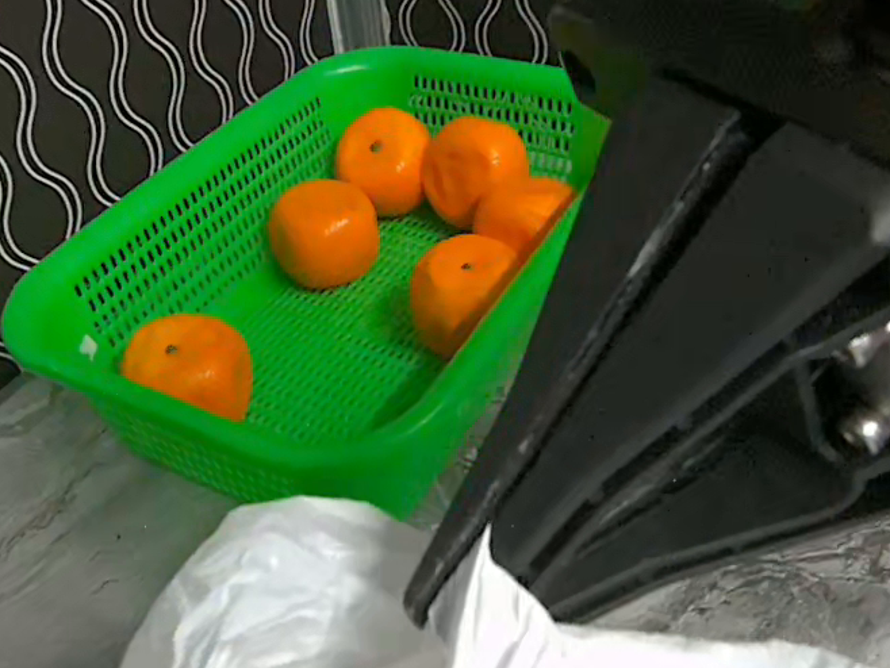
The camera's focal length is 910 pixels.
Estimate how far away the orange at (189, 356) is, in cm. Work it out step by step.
Real span ≈ 7.2 cm
Edge pixels: (134, 335), (251, 380)
Apparent span = √((251 - 134)² + (380 - 335)²) = 125 px
Depth = focal length × real span / apparent span = 910 × 7.2 / 125 = 52.4 cm
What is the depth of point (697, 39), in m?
0.135
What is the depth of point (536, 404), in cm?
12.9
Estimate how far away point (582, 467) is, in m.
0.124
